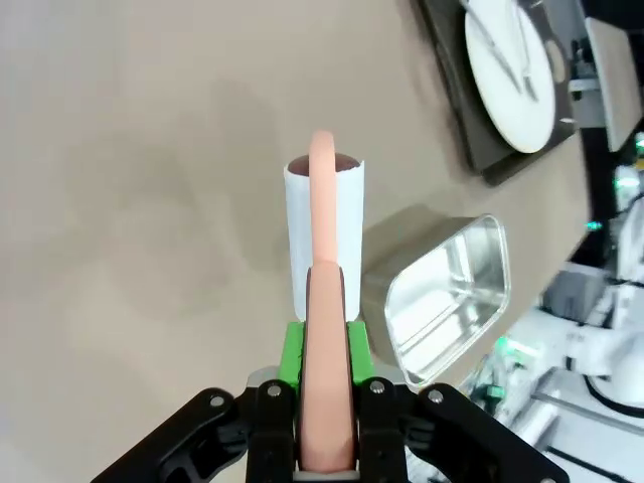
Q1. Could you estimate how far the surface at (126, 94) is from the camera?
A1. 224 millimeters

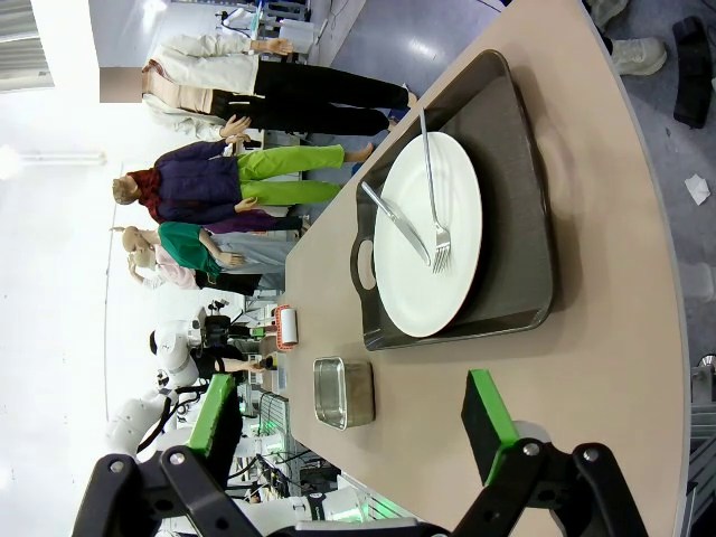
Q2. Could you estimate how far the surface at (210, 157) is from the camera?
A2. 2376 millimeters

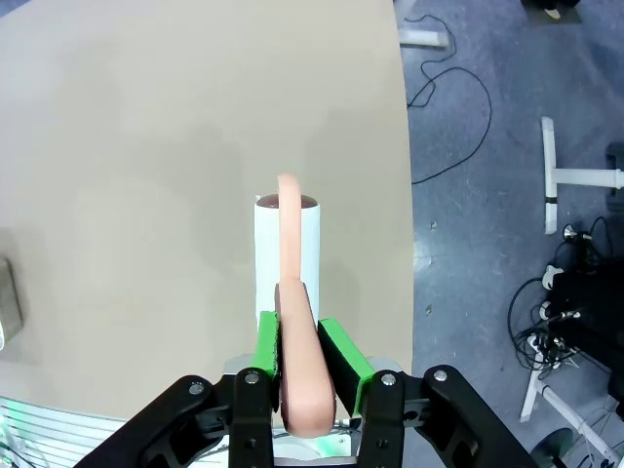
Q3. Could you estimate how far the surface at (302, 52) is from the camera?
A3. 334 millimeters

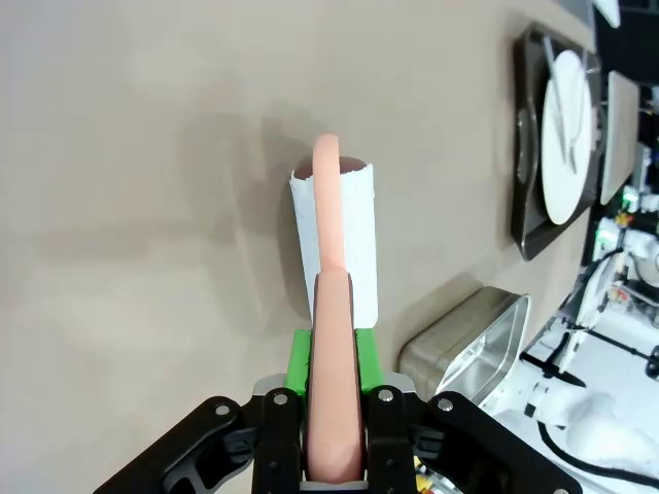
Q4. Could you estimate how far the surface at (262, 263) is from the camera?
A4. 218 millimeters

